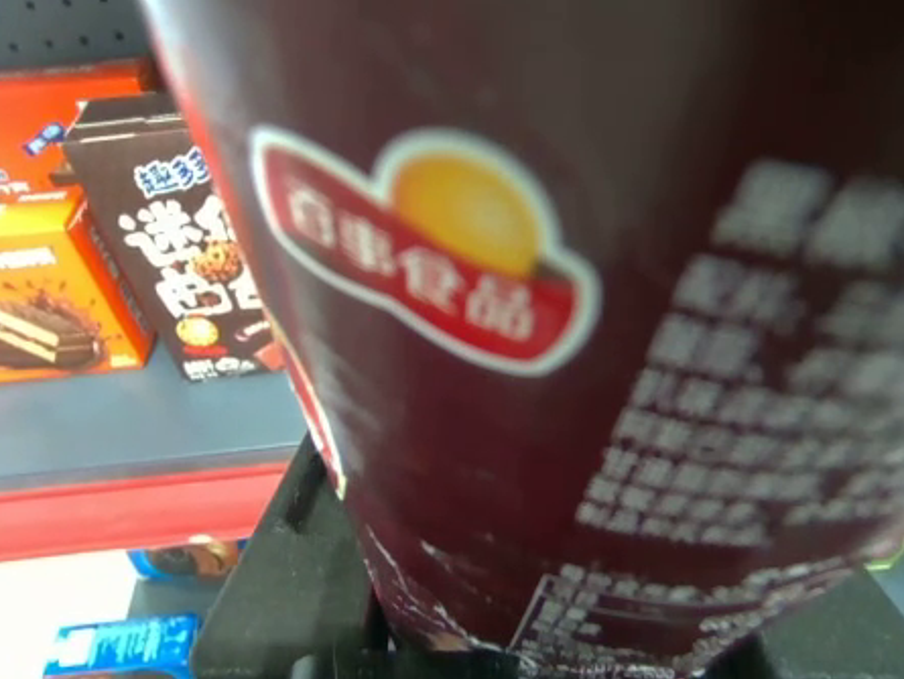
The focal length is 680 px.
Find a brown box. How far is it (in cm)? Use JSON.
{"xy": [133, 151], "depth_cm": 28.2}
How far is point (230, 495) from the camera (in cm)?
34.8
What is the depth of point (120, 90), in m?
0.438
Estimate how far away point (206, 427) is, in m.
0.359
